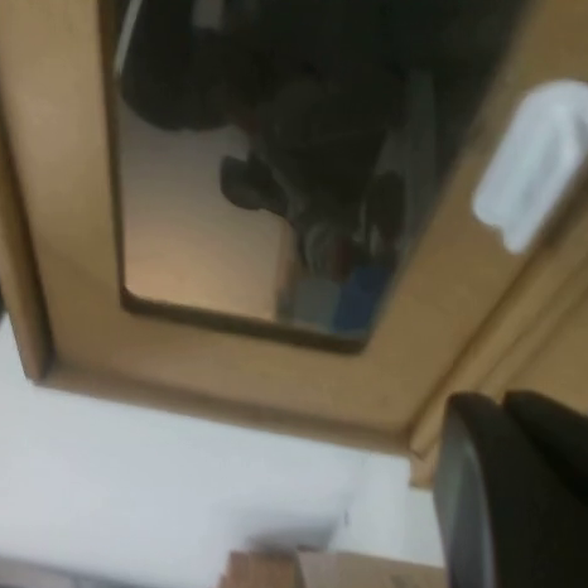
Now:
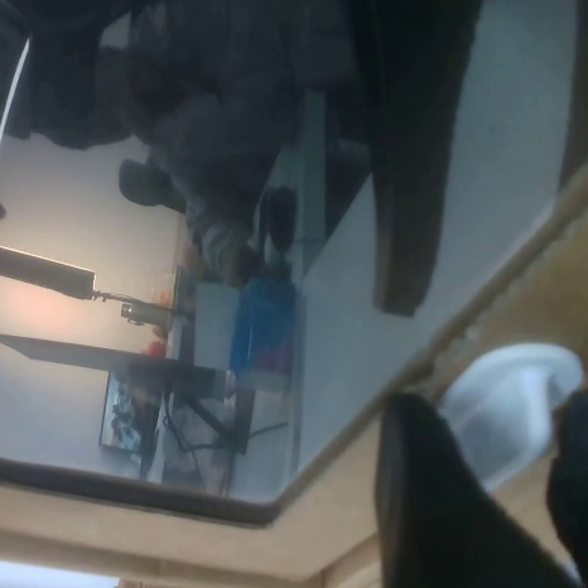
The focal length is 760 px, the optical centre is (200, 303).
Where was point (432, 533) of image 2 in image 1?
on the gripper
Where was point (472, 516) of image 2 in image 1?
on the gripper
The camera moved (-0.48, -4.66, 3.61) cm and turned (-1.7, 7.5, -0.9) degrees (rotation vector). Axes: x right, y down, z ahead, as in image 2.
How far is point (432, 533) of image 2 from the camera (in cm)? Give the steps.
Match in image 1: it moves with the camera, so can't triangulate
Depth by eye ≈ 6.0 cm
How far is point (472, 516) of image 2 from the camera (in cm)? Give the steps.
Match in image 1: it moves with the camera, so can't triangulate
Depth by eye ≈ 6.6 cm
